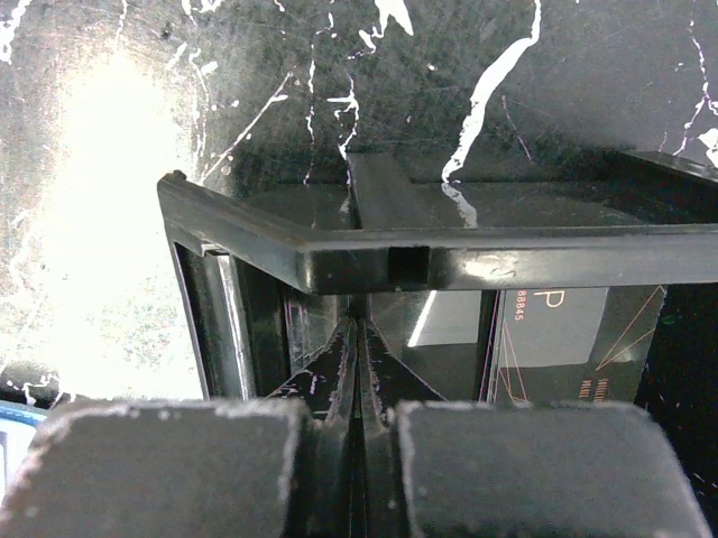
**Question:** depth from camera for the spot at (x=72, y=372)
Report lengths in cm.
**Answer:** about 16.9 centimetres

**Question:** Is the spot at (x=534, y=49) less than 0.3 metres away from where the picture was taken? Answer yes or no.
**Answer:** yes

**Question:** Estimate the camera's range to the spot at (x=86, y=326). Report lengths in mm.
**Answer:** about 160 millimetres

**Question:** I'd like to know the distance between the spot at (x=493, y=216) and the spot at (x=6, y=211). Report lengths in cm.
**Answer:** about 15.0 centimetres

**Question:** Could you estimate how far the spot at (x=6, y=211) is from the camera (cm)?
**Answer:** about 14.0 centimetres

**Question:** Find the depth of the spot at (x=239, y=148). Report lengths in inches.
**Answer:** about 5.4 inches

